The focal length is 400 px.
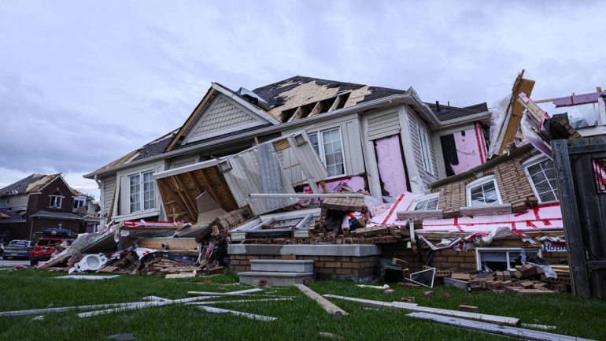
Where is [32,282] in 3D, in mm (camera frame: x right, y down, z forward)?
(-5019, 2075, 7477)

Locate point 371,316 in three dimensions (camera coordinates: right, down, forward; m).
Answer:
(0.67, 1.43, 3.94)

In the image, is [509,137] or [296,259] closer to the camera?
[296,259]

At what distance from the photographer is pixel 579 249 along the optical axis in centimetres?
538

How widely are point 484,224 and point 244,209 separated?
6930 mm

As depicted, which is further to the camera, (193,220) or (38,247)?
(38,247)

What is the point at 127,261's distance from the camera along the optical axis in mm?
11023

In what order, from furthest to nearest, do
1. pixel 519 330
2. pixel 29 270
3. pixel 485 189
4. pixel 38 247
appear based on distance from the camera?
pixel 38 247 → pixel 29 270 → pixel 485 189 → pixel 519 330

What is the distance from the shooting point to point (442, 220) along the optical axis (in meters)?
8.48

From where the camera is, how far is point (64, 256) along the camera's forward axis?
12.5 m

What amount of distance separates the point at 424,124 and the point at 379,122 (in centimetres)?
263

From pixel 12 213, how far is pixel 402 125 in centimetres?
4903

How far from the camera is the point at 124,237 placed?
40.5 ft

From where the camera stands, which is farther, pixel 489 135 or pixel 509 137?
pixel 489 135

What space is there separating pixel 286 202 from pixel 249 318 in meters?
8.07

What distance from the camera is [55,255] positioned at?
1355 centimetres

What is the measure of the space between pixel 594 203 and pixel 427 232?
287 cm

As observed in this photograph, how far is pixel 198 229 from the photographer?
1209cm

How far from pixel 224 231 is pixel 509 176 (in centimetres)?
705

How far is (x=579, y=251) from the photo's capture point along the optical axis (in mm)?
5375

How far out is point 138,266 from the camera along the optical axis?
1037 centimetres

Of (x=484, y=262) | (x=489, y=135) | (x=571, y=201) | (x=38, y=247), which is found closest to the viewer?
(x=571, y=201)

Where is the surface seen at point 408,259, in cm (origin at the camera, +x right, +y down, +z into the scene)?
(200, 169, 767)
